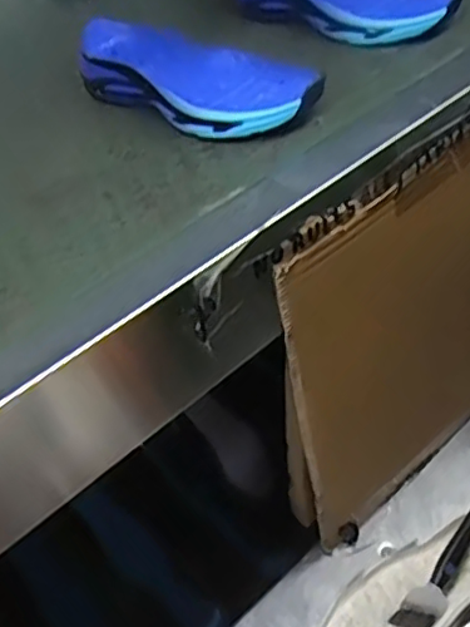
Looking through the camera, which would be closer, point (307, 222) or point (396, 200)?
point (307, 222)

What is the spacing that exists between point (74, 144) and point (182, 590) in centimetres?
48.6

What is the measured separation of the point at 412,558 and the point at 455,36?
0.482 metres

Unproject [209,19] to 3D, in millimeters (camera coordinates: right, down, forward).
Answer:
(-23, -278, 688)

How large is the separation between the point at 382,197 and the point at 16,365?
0.897ft

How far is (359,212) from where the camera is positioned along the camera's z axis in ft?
1.582

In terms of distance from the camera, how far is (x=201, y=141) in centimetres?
51.5

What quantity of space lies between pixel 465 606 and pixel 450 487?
14.5cm

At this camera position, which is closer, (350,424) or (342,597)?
(342,597)

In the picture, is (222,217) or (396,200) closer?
(222,217)

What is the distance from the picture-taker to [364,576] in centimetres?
67.1

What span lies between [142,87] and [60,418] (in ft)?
0.938

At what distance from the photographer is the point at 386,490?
751mm

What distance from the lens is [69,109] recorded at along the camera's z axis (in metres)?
0.584

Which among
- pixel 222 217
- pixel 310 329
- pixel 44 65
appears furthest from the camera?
pixel 310 329

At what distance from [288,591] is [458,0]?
563 mm

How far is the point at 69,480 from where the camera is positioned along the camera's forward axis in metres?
0.620

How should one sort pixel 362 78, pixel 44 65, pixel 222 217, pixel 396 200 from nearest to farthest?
pixel 222 217 → pixel 396 200 → pixel 362 78 → pixel 44 65

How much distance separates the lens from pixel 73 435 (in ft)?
2.045

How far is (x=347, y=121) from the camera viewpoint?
1.685 ft

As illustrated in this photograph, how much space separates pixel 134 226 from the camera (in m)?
0.452

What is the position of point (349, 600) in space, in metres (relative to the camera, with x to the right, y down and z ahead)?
(0.110, 0.276, 0.660)

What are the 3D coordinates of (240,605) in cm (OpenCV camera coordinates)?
(0.5, 32.9, 78.0)
